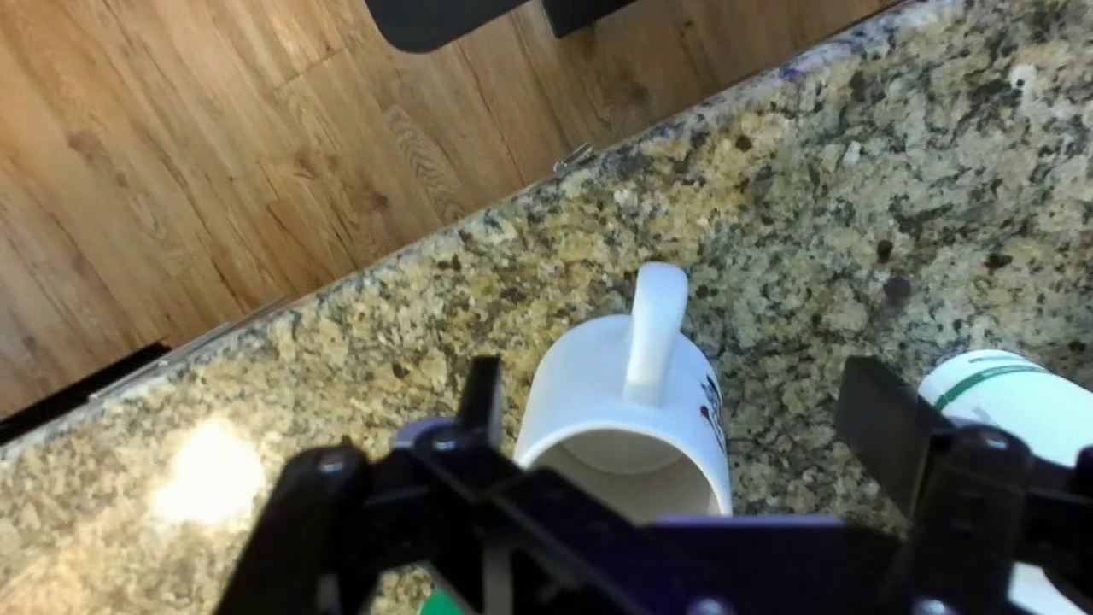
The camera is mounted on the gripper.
Prompt: the white handle, width
Answer in meters.
Response: Measured across, the white handle comes to 0.017 m.

Prompt: Find the distance between the white handle and the camera. Answer in meters.
Response: The white handle is at a depth of 0.232 m.

Prompt: Along its longest axis, how long is the white handle? Answer in meters.
Response: At full length, the white handle measures close to 0.055 m.

Prompt: What's the range from the camera to the white mug seen at column 646, row 412? Answer in meters.
Response: The camera depth at the white mug seen at column 646, row 412 is 0.231 m.

